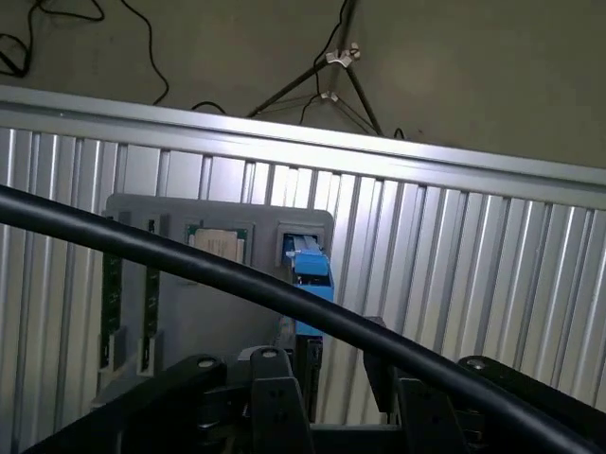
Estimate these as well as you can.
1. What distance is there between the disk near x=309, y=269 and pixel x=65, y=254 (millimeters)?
282
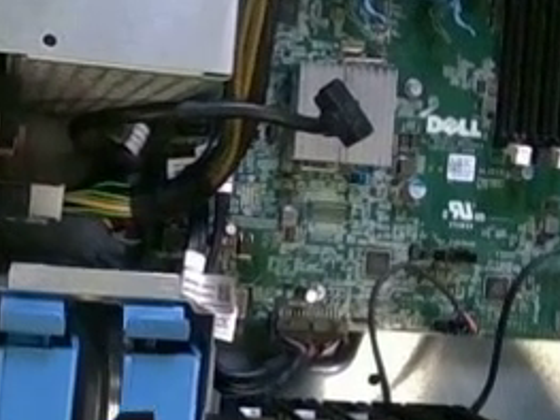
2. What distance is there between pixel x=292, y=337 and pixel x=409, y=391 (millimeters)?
71
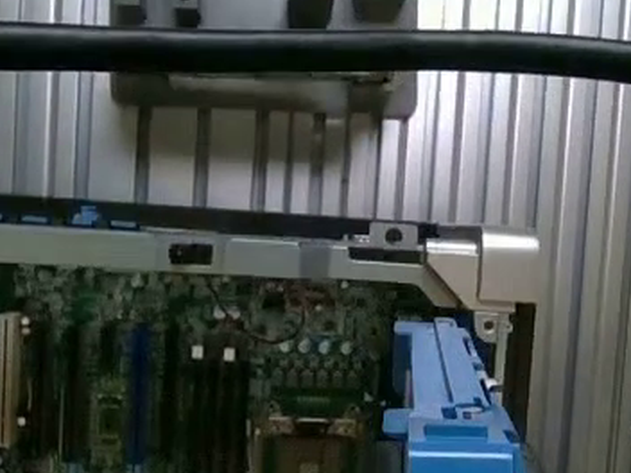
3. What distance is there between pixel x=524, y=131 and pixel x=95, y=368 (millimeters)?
344
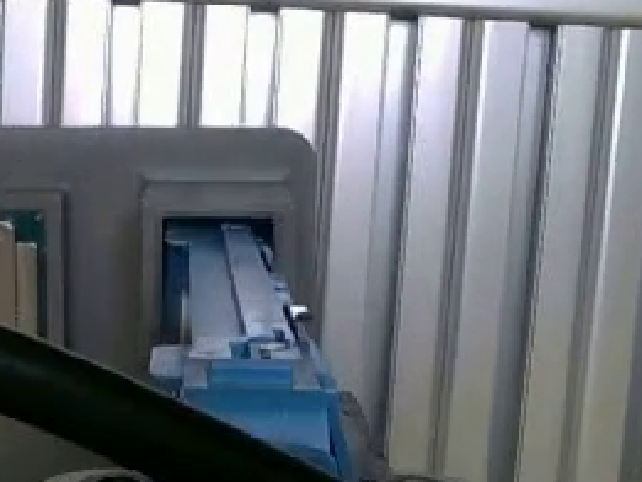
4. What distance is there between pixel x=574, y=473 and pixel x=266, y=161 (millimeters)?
135
